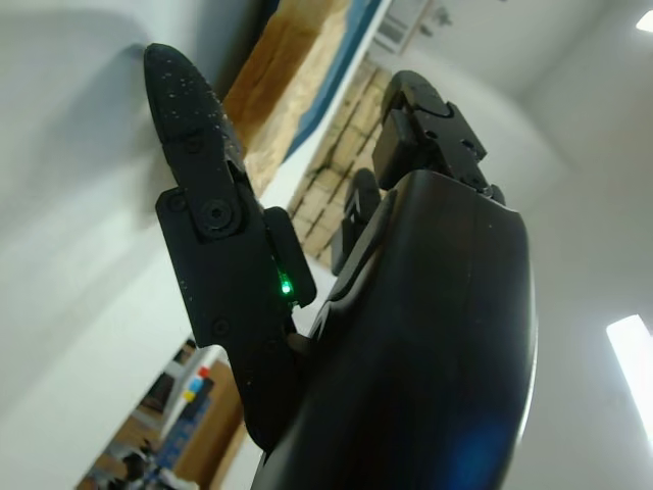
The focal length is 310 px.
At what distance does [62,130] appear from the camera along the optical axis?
80mm

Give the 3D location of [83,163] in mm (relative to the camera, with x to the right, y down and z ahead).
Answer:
(-72, -24, 94)

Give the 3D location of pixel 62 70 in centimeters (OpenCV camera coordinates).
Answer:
(-6.0, -4.0, 7.1)

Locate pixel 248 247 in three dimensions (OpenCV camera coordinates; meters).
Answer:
(-0.017, 0.002, 0.075)

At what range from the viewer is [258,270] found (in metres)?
0.074

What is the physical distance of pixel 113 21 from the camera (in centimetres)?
7.6

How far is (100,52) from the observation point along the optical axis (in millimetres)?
77

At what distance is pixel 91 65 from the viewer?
0.077 m

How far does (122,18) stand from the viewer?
7.8 cm

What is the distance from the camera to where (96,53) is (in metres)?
0.076

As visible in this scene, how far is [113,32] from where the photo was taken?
3.04 inches

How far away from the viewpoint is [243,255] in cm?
7.5
